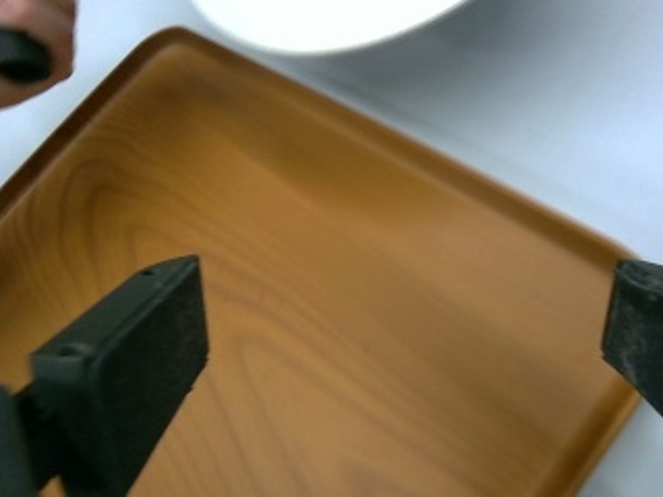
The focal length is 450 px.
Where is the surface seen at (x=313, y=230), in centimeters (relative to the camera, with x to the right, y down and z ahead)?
(-0.8, -0.9, 22.0)

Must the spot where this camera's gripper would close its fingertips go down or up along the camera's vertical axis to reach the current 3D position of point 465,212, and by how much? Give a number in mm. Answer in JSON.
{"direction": "up", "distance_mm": 22}

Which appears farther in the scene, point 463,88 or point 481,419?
point 463,88

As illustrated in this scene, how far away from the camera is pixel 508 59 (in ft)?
0.722

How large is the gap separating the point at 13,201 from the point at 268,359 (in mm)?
264

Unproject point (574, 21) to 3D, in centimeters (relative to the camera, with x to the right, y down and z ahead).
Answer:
(12.1, -11.3, 21.3)

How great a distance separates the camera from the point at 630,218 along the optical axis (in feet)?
0.540

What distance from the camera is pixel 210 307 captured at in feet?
0.743

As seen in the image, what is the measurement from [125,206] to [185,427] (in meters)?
0.150

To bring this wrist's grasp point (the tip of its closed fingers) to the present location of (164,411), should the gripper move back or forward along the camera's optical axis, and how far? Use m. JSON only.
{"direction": "back", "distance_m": 0.034}

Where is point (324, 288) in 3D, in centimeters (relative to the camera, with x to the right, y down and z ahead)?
(-0.3, 1.8, 20.4)

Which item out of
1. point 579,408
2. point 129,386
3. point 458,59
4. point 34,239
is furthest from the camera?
point 34,239

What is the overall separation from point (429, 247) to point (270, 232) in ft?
0.274

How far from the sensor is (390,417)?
6.65 inches

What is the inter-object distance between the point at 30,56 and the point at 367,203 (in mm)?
173

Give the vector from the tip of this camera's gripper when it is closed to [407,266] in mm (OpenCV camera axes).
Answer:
(16, 1, 80)

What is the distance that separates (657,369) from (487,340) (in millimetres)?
90

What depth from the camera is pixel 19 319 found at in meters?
0.284

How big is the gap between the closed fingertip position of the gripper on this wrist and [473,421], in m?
0.078

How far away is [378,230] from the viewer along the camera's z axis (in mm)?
205

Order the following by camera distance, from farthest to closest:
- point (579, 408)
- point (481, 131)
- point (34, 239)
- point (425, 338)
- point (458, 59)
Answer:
point (34, 239) > point (458, 59) > point (481, 131) > point (425, 338) > point (579, 408)

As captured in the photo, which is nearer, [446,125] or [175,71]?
[446,125]

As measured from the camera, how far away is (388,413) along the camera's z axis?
170 millimetres

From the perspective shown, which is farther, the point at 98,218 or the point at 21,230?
the point at 21,230

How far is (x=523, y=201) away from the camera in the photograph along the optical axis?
173 mm

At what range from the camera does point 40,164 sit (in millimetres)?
347

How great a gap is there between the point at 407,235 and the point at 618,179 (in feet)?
0.290
